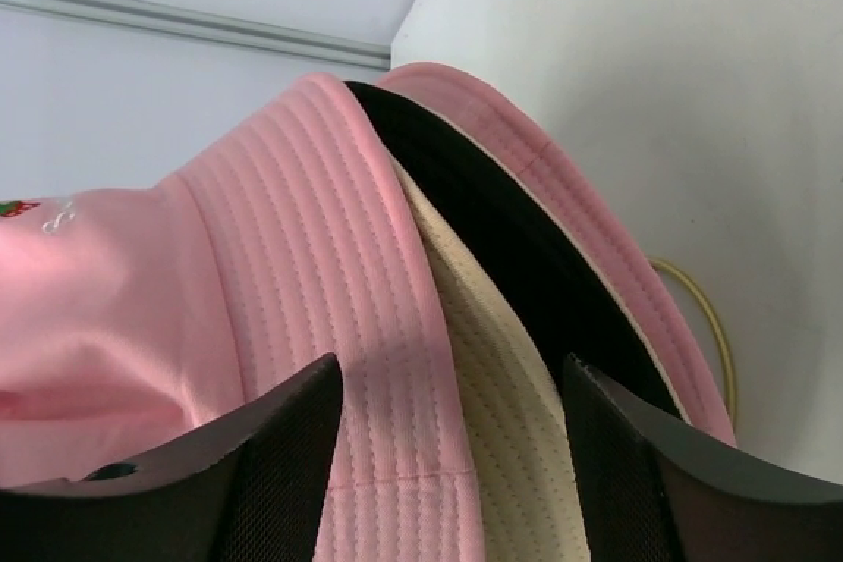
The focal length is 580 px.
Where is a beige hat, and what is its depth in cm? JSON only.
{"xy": [519, 443], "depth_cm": 15.7}
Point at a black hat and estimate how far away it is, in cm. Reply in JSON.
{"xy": [525, 251], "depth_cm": 15.6}
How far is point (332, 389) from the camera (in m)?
0.138
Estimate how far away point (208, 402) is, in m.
0.158
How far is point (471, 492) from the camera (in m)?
0.150
